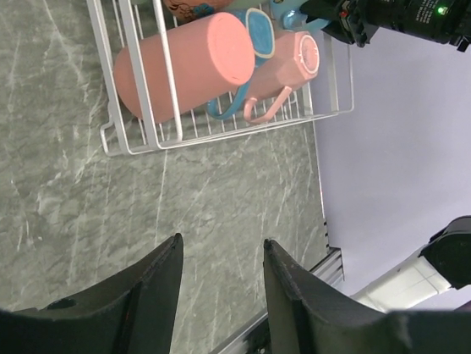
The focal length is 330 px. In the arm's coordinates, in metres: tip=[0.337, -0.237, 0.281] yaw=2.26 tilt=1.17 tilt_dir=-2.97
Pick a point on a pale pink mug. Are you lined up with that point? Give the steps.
Pale pink mug: at (293, 61)
Spot straight below the gripper: (28, 229)
Offset right in the picture: about 0.229 m
Offset up in the picture: about 0.205 m
Picture right, in the arm's axes = (cos(yaw), sin(yaw)) = (cos(2.26), sin(2.26)) = (-0.636, 0.772)
Picture up, in the arm's axes = (-sin(yaw), cos(yaw)) = (-0.772, -0.636)
Move = offset right * picture right + offset up * picture up = 0.229 * (-0.636, 0.772) + 0.205 * (-0.772, -0.636) = (-0.304, 0.046) m
Target = tip + move = (0.337, -0.237) + (-0.304, 0.046) = (0.033, -0.191) m
Distance to move = sqrt((-0.304)^2 + 0.046^2) = 0.307 m
Lined up (within 0.02 m)? 0.307 >= 0.02, so no
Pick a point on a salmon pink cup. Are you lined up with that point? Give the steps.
Salmon pink cup: at (183, 72)
Spot straight below the gripper: (28, 229)
Offset right in the picture: about 0.068 m
Offset up in the picture: about 0.138 m
Picture right, in the arm's axes = (cos(yaw), sin(yaw)) = (cos(2.26), sin(2.26)) = (-0.636, 0.772)
Picture up, in the arm's axes = (-sin(yaw), cos(yaw)) = (-0.772, -0.636)
Move = offset right * picture right + offset up * picture up = 0.068 * (-0.636, 0.772) + 0.138 * (-0.772, -0.636) = (-0.150, -0.035) m
Target = tip + move = (0.337, -0.237) + (-0.150, -0.035) = (0.187, -0.272) m
Distance to move = sqrt((-0.150)^2 + (-0.035)^2) = 0.154 m
Lined up (within 0.02 m)? 0.154 >= 0.02, so no
